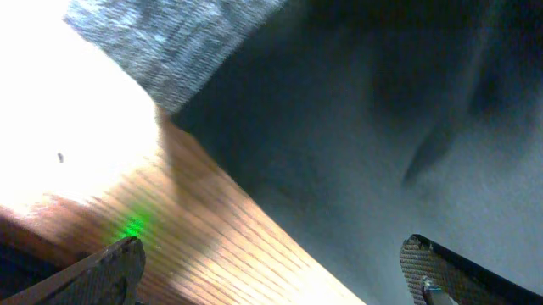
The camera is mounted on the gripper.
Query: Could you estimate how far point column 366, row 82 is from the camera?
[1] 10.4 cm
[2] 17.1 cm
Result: 1
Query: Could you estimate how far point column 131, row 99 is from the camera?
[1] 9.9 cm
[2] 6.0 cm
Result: 1
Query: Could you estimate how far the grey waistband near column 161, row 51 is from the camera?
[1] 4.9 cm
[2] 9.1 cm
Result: 2
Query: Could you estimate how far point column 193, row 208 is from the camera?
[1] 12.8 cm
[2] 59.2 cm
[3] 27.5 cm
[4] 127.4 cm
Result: 1
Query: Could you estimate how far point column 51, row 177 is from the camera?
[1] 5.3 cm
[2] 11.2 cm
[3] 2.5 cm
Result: 2
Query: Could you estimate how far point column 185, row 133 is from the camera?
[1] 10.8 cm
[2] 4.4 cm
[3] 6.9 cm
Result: 1
